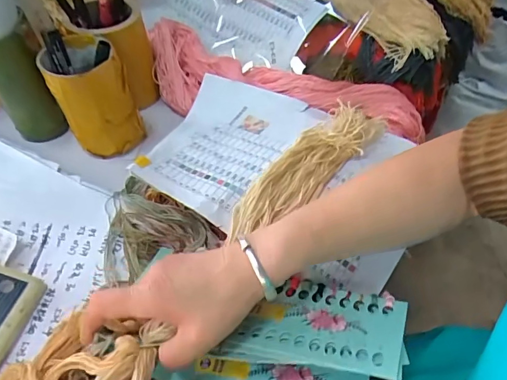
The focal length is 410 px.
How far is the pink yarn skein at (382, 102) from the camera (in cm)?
56.7
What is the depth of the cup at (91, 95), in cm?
49.5
